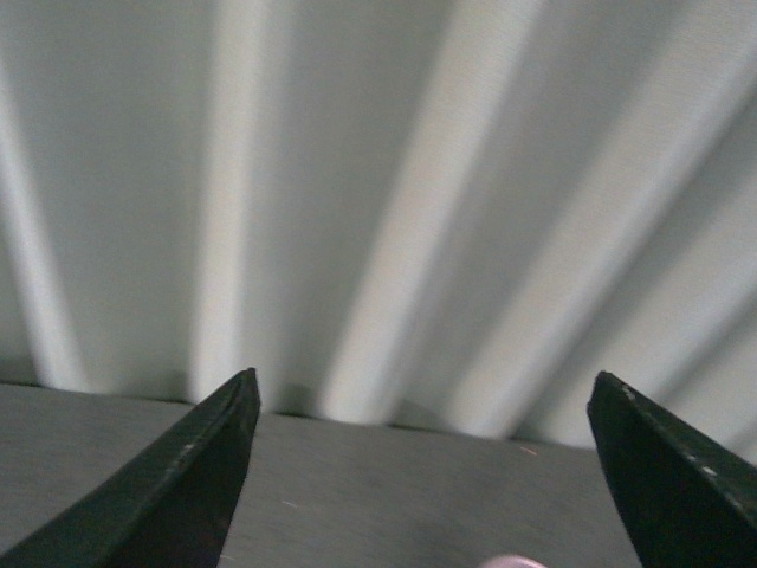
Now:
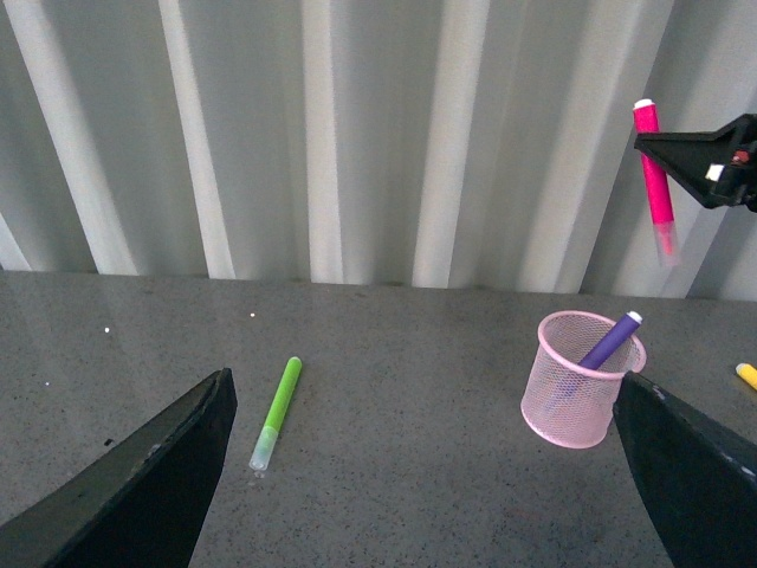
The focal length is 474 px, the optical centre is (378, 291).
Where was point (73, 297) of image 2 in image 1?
out of view
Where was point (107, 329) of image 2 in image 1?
out of view
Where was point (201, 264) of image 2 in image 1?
[36, 357]
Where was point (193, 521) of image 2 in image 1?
on the gripper
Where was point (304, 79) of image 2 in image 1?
[196, 172]
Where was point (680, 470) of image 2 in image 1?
on the gripper
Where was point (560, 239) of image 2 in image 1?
[501, 387]
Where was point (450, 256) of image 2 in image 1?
[370, 393]
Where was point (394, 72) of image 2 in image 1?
[328, 180]
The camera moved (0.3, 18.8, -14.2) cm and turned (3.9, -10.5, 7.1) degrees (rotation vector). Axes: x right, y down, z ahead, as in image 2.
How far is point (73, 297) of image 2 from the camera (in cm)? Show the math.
Same point in image 1: out of view, so can't triangulate
Depth by eye ≈ 61.1 cm
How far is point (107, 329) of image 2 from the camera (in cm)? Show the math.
Same point in image 1: out of view, so can't triangulate
Depth by eye ≈ 55.6 cm
